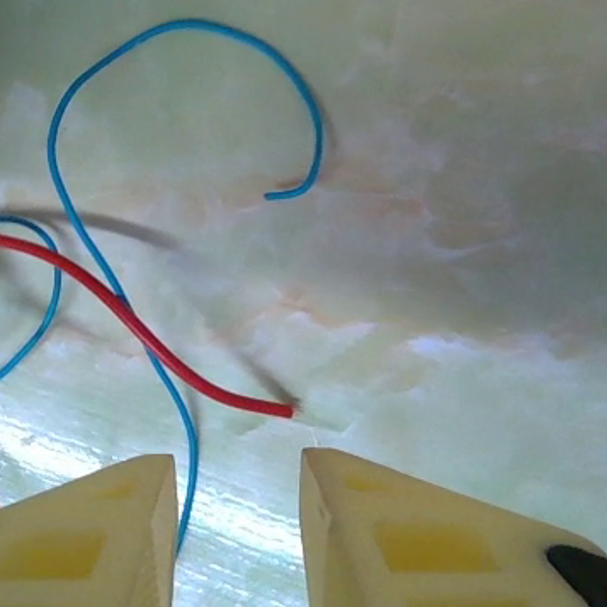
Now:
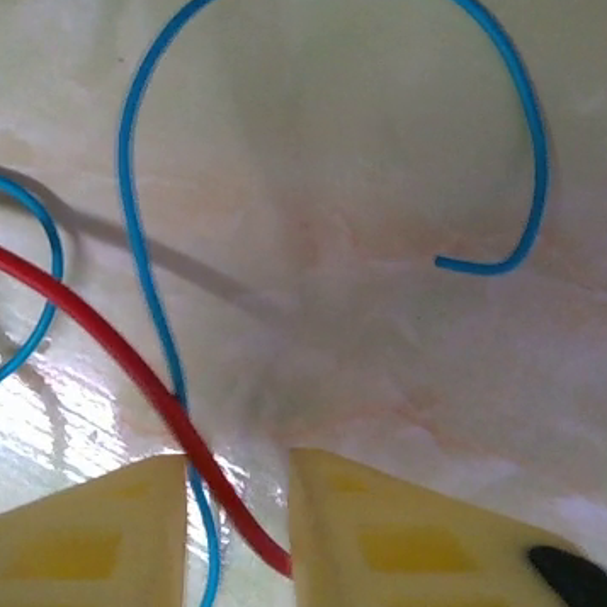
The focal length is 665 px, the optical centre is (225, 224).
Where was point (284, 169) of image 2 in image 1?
[171, 167]
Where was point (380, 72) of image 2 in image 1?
[212, 95]
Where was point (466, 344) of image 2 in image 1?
[313, 248]
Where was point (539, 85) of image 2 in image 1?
[309, 76]
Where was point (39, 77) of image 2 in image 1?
[22, 151]
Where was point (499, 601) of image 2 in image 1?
on the gripper
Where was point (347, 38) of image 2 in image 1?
[188, 81]
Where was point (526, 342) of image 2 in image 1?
[351, 238]
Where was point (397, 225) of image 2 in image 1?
[247, 183]
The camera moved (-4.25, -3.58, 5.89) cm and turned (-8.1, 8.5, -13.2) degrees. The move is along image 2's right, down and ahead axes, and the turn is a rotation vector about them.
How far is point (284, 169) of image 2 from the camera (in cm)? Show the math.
Match in image 1: (171, 167)
Lens distortion: small
Corrected for the turn = (171, 167) rotated by (8.1, -8.5, 13.2) degrees = (94, 46)
Shift in x = 94 − 284 = -190 px
Pixels from centre = 94 − 225 = -131 px
Depth = (focal length × move right − pixels from centre × move ahead) ÷ shift = (665 × (-4.25) − (-131) × 5.89) ÷ (-190) = (-2826.25 − (-771.59)) ÷ (-190) = -2054.66 ÷ (-190) = 10.8 cm
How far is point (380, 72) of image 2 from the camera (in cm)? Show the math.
Match in image 1: (212, 95)
Lens distortion: small
Corrected for the turn = (212, 95) rotated by (8.1, -8.5, 13.2) degrees = (153, -19)
Shift in x = 153 − 380 = -227 px
Pixels from centre = 153 − 225 = -72 px
Depth = (focal length × move right − pixels from centre × move ahead) ÷ shift = (665 × (-4.25) − (-72) × 5.89) ÷ (-227) = (-2826.25 − (-424.08)) ÷ (-227) = -2402.17 ÷ (-227) = 10.6 cm
